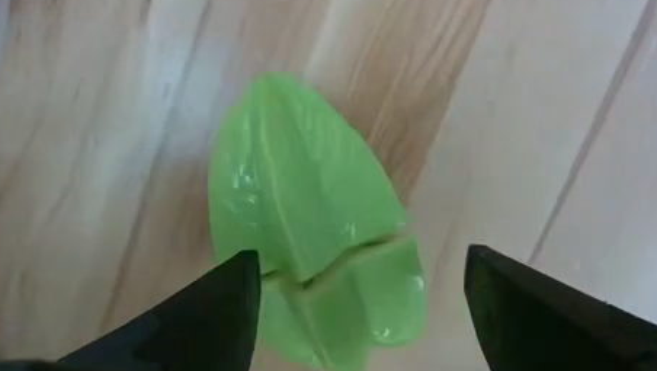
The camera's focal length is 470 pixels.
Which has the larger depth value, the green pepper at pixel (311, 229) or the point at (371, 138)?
the point at (371, 138)
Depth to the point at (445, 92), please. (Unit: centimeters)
around 14.2cm
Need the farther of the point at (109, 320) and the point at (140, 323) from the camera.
the point at (109, 320)
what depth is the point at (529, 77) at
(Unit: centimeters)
around 14.2cm
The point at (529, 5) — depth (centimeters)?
around 13.8cm
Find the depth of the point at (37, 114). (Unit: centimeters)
around 13.9cm
